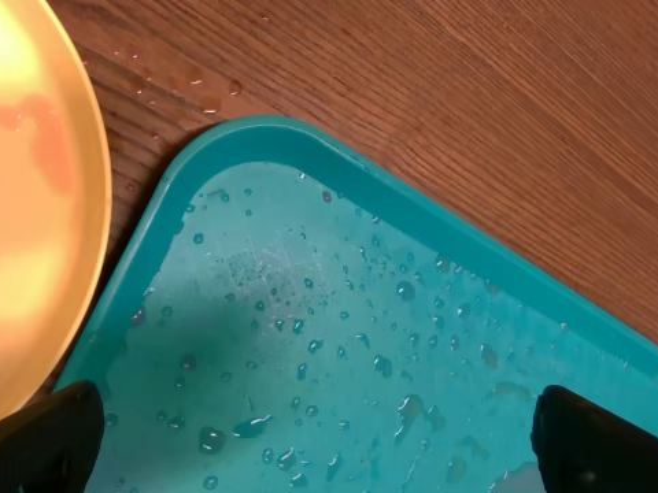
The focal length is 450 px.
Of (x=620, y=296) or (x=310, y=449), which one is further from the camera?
(x=620, y=296)

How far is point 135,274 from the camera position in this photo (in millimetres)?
154

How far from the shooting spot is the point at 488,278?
0.241 m

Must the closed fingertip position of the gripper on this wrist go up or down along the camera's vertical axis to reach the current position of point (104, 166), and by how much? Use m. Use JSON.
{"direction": "up", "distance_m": 0.059}

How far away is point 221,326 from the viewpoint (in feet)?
0.579

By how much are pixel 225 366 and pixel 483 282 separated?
5.60 inches

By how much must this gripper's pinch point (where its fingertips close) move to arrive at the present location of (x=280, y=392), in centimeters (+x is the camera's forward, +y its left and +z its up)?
(9.2, 1.7, -2.8)

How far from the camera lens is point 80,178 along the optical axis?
14.1 centimetres

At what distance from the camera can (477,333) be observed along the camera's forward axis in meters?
0.239

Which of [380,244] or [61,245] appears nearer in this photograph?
[61,245]

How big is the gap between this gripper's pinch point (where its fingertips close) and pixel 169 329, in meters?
0.092

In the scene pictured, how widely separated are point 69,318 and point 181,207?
0.054 meters

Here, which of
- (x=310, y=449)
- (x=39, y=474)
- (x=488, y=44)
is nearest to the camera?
(x=39, y=474)

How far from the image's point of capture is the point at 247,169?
18.2cm

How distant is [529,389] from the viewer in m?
0.257

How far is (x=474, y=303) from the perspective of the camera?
0.238 meters

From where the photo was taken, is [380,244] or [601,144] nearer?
[380,244]

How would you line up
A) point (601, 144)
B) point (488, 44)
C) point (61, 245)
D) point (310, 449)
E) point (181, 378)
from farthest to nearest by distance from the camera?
point (601, 144) → point (488, 44) → point (310, 449) → point (181, 378) → point (61, 245)

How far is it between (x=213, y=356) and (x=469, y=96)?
0.186 metres

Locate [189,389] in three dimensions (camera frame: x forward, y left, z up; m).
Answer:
(0.171, 0.054, -0.055)

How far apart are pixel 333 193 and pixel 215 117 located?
6.0 centimetres

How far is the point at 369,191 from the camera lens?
19.9cm

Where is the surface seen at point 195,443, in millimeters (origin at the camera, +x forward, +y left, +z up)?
(171, 52, -77)

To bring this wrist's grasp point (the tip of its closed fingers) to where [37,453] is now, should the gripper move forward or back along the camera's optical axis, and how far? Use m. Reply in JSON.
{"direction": "back", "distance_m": 0.022}

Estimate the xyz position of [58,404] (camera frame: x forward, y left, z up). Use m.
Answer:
(0.079, 0.049, -0.029)

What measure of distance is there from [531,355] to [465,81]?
0.158 meters

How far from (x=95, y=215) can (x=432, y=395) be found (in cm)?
17.4
